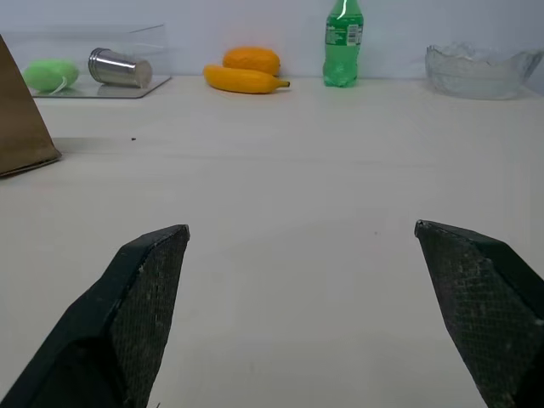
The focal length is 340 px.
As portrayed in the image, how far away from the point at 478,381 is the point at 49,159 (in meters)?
0.371

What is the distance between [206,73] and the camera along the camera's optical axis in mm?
587

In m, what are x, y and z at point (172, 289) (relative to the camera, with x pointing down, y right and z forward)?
(0.023, -0.025, 0.089)

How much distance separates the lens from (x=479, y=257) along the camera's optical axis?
7.3cm

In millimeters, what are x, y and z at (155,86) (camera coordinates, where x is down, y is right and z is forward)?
(-206, -196, 587)

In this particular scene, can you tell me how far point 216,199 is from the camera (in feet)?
0.877

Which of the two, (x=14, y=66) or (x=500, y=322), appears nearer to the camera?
(x=500, y=322)

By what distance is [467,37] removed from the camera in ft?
1.955

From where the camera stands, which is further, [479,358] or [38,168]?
[38,168]

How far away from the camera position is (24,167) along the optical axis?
1.018 ft

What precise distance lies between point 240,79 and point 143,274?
522mm

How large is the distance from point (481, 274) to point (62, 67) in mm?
649

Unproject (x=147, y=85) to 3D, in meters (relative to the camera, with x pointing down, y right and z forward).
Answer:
(-0.206, -0.208, 0.583)

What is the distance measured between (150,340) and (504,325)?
0.073m

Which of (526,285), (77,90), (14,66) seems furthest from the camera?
(77,90)

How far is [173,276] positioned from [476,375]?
2.96 inches

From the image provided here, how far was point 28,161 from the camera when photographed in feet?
1.011

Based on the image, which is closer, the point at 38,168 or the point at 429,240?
the point at 429,240

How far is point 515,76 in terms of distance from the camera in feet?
1.663

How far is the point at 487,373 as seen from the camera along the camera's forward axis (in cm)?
7.0

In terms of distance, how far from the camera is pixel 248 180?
0.964 feet

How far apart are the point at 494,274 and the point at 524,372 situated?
0.018 metres

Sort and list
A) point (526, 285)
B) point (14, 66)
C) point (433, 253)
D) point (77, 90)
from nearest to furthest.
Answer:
point (526, 285) → point (433, 253) → point (14, 66) → point (77, 90)
